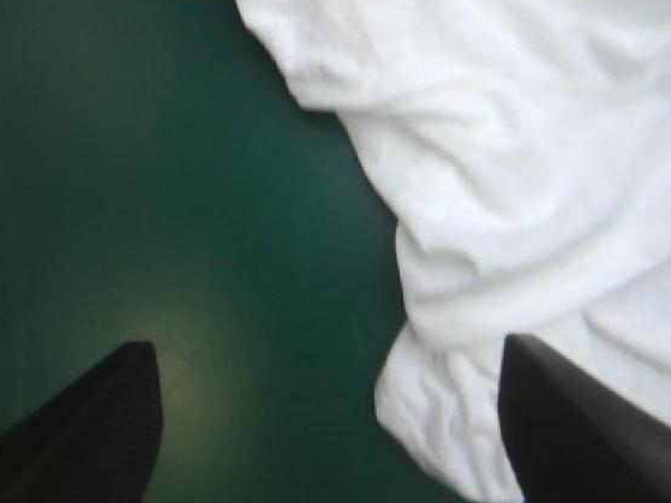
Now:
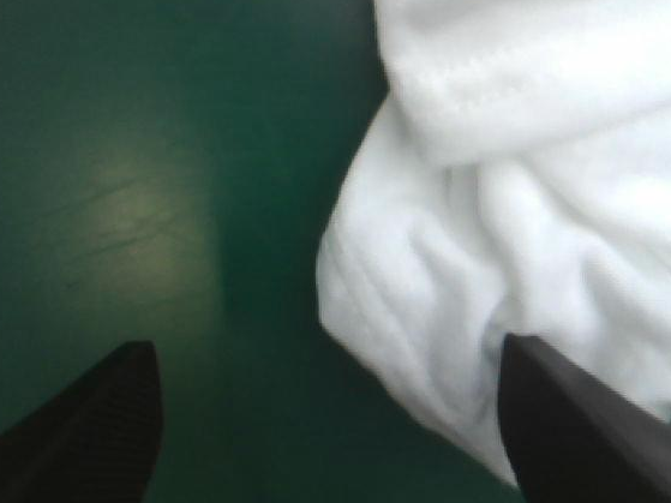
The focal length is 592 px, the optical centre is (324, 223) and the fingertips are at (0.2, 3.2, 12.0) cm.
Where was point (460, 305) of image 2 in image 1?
[439, 410]
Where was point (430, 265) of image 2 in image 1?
[426, 392]
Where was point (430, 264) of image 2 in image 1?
[426, 391]
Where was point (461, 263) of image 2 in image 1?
[439, 391]
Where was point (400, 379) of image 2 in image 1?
[414, 444]
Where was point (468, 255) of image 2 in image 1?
[442, 388]
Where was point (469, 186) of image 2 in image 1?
[443, 359]
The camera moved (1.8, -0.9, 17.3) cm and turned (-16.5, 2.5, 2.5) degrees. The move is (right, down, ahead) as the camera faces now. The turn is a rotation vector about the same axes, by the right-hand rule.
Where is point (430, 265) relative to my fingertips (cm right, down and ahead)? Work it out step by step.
In image 1: (426, 392)
Lens distortion: too large to triangulate
Depth ≈ 12.1 cm
Right of the camera = (x − centre x) × depth ÷ focal length = (430 − 324) × 12.1 ÷ 592 = 2.2 cm
Down from the camera = (y − centre y) × depth ÷ focal length = (265 − 223) × 12.1 ÷ 592 = 0.9 cm
Offset = (right, down, depth) − fingertips = (2.2, 0.9, 12.1) − (0.2, 3.2, 12.0) = (2.0, -2.3, 0.1) cm
Is that point where the fingertips would close? no
